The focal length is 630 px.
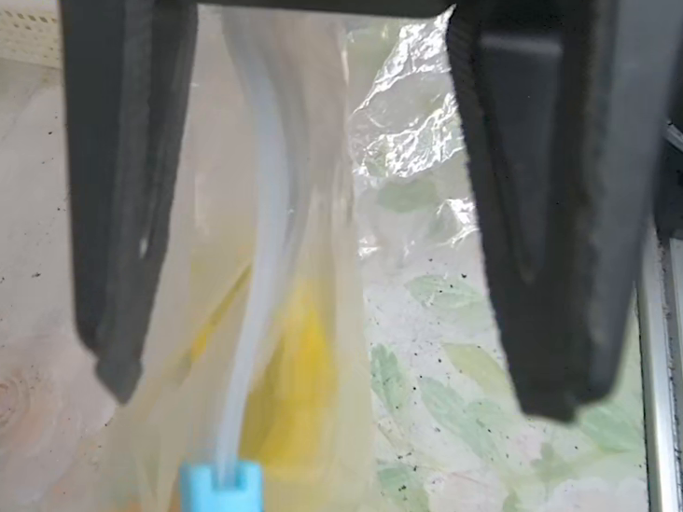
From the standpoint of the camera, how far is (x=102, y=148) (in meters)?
0.066

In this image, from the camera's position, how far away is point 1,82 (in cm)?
51.3

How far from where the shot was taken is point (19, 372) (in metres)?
0.392

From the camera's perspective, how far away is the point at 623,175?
67 millimetres

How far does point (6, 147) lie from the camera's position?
480mm

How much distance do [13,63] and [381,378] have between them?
41.6cm

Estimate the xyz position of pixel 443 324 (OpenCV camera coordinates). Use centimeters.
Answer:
(6.3, 4.0, 44.1)

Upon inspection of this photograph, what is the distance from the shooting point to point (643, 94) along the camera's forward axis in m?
0.066

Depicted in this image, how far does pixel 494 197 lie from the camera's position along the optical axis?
87mm

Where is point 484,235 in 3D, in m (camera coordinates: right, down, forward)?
(0.018, -0.003, 0.090)

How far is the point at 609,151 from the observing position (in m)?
0.066

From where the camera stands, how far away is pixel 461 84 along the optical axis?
10.0cm

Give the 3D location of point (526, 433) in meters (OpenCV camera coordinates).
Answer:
(0.105, 0.096, 0.413)

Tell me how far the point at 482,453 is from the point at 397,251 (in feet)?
0.440
